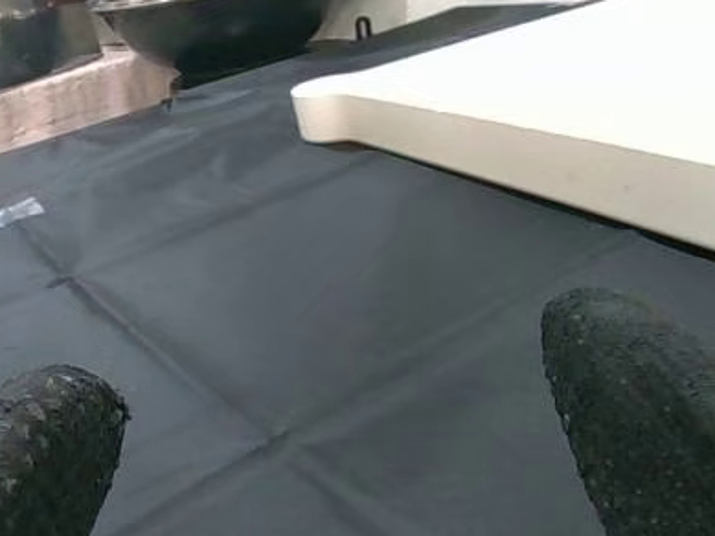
Next, the distance between the surface at [192, 470] and the surface at [635, 413]. It comes to 14.4 cm.
Measured from the camera, is the surface at [192, 470] farther than the surface at [635, 167]? no
ok so the surface at [635, 413] and the surface at [464, 457], which one is further away from the camera in this shot It would be the surface at [464, 457].
Quick one: the surface at [41, 215] nearer the lens than the surface at [315, 457]? no
Tell me how far into the scene the surface at [695, 439] sits, measured from the camera. That's 6.7 cm.
The surface at [464, 457] from the surface at [695, 439], distance? They're about 12.4 cm apart.
